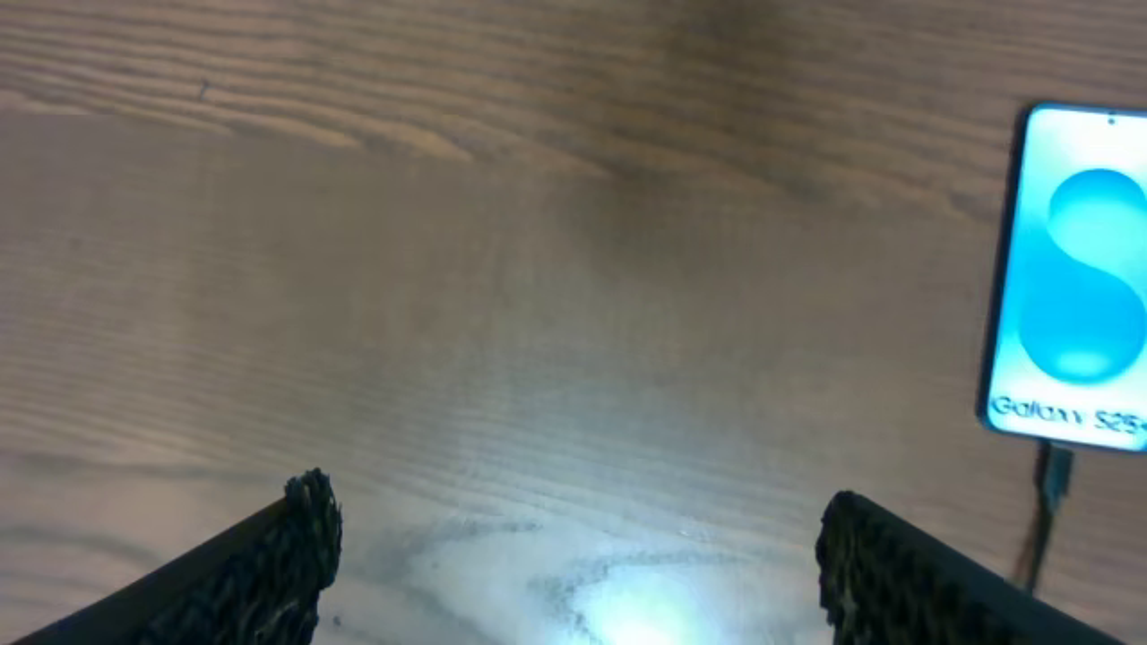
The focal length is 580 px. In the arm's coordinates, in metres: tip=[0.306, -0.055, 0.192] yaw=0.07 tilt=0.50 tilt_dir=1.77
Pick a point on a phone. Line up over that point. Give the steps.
Phone: at (1065, 357)
Spot straight below the gripper: (601, 407)
Offset right in the image ≈ 0.218 m
Offset up in the image ≈ 0.029 m
Image right, in the arm's axes = (cos(yaw), sin(yaw)) = (cos(0.07), sin(0.07)) = (0.998, 0.070)
Image up, in the arm's axes = (-sin(yaw), cos(yaw)) = (-0.070, 0.998)
Move = offset right · image right + offset up · image up = 0.218 · (0.998, 0.070) + 0.029 · (-0.070, 0.998) = (0.216, 0.044) m
Goal = tip + move = (0.306, -0.055) + (0.216, 0.044) = (0.522, -0.011) m
Distance to move = √(0.216² + 0.044²) = 0.220 m
Lined up before moving (within 0.02 m)? 0.220 ≥ 0.02, so no
